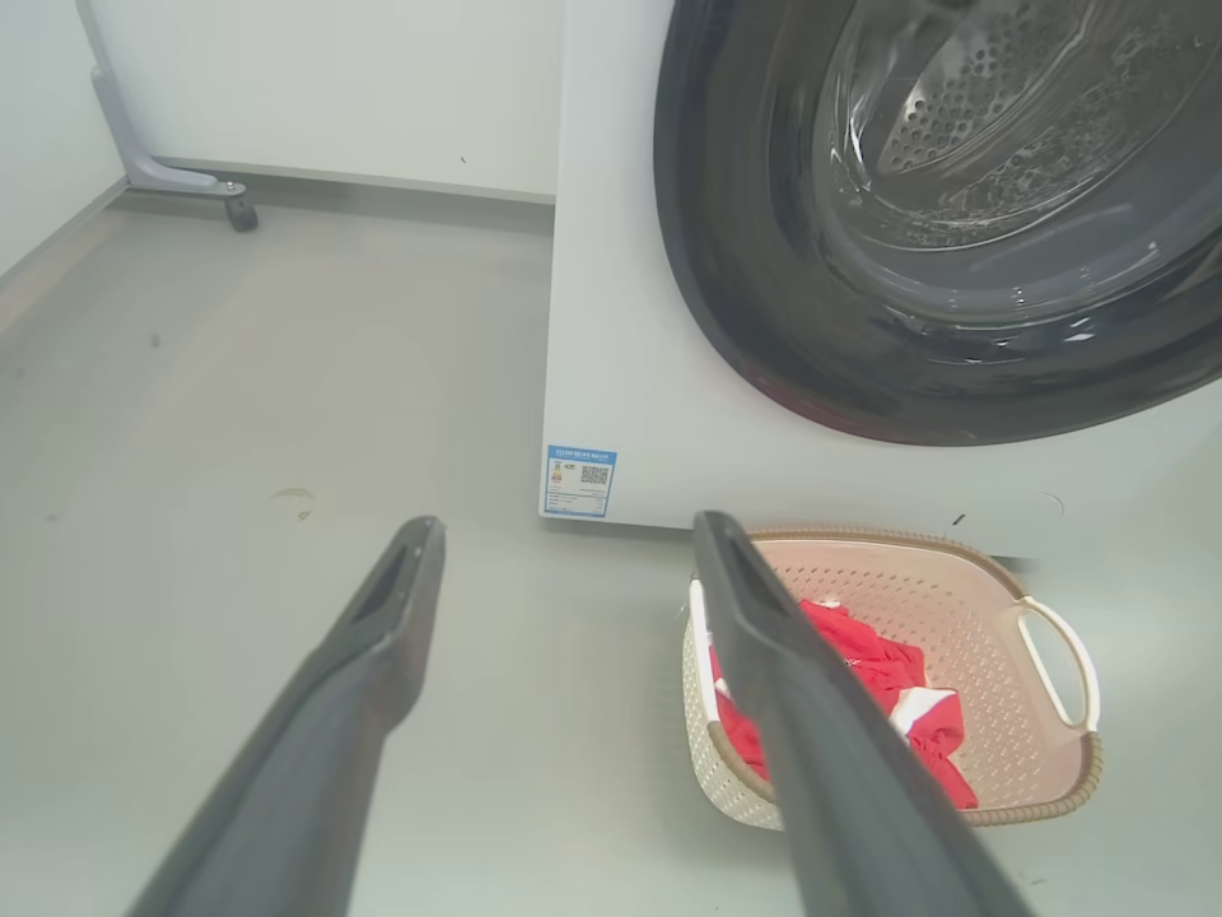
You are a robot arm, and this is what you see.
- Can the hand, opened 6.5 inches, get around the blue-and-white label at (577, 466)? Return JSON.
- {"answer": true}
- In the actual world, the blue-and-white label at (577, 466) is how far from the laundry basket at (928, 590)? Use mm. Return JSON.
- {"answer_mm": 351}
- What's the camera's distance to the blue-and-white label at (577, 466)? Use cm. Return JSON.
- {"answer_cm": 62.0}
